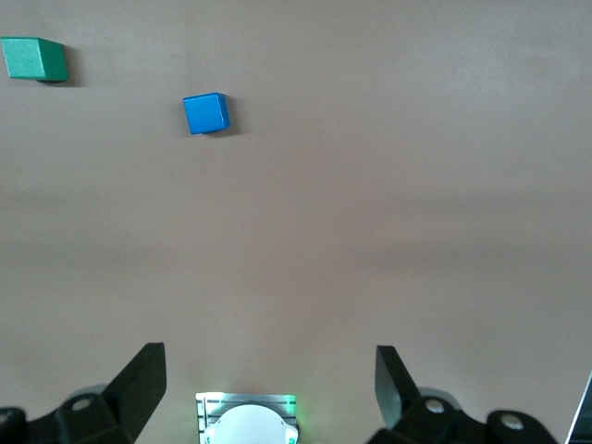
**Question:** what correction lines the end effector up with the blue cube? horizontal and vertical
[1] 4.5 inches left, then 6.8 inches down [2] 4.5 inches right, then 6.8 inches down [3] 4.5 inches right, then 6.8 inches up [4] 4.5 inches left, then 6.8 inches up
**Answer:** [4]

**Question:** how far till the fingertips are even with the blue cube
[1] 13.8 inches [2] 29.6 inches
**Answer:** [1]

